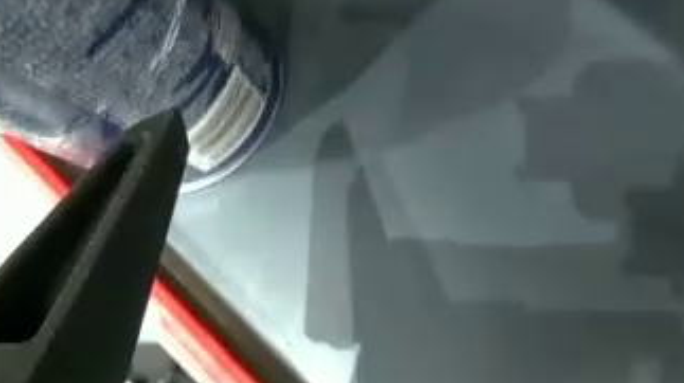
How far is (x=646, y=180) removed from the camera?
0.207 m

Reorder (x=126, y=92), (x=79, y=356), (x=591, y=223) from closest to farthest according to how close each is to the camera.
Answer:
(x=79, y=356) < (x=126, y=92) < (x=591, y=223)

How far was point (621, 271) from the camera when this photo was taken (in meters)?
0.203

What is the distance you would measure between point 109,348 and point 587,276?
0.151 metres

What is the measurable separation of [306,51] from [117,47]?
0.087m

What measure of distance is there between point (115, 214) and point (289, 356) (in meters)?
0.124

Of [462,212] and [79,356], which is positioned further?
[462,212]

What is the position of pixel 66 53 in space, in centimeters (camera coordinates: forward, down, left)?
(13.5, -2.7, 5.2)

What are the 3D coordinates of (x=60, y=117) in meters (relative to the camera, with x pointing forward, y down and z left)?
(0.154, -0.016, 0.060)

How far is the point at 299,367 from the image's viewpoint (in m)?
0.211

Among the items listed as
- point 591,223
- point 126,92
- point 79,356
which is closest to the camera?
point 79,356

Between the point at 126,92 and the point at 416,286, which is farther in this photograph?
the point at 416,286

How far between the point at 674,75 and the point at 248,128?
0.135 m

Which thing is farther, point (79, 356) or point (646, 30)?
point (646, 30)

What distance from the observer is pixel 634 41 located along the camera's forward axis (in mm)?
213

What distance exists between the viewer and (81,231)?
98mm

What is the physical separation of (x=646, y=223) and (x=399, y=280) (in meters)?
0.078

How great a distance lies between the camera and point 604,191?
207 mm

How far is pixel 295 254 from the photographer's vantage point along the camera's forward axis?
0.214m

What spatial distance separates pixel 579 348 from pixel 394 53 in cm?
10.7

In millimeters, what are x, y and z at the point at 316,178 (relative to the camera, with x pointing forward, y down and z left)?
(216, -4, 7)

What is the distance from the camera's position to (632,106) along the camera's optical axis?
21.0cm

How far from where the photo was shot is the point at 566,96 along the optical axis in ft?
0.697
